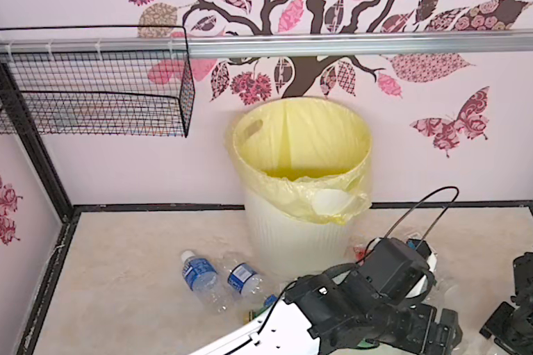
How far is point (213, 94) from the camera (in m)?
1.053
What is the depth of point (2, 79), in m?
0.956
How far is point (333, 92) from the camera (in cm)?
106.0
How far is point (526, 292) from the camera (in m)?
0.734
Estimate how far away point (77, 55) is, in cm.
92.7
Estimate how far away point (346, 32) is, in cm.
95.6
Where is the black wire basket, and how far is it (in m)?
(42, 80), 0.960 m
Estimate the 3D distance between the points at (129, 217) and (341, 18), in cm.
64.6
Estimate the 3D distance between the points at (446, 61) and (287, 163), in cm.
38.5
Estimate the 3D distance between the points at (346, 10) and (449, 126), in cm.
37.4
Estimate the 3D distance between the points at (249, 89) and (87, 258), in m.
0.519
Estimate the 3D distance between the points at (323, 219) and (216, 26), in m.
0.410
